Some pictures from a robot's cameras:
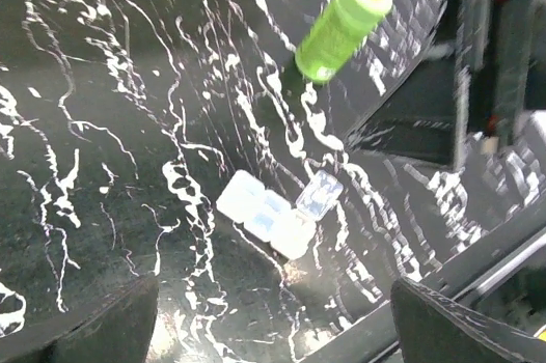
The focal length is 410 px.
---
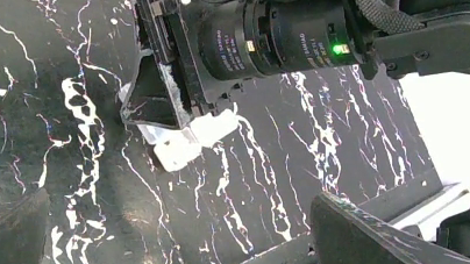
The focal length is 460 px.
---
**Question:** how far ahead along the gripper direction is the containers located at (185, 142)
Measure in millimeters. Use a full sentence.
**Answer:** The forward distance from the fingertips along the tool axis to the containers located at (185, 142) is 180 millimetres.

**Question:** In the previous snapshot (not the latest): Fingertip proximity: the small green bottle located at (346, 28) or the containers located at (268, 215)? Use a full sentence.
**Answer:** Between the small green bottle located at (346, 28) and the containers located at (268, 215), the closer to the fingers is the containers.

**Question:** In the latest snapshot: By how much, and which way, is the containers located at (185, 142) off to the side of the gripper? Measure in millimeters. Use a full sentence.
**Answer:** To be in line with the containers located at (185, 142), the fingertips should slide 2 millimetres right.

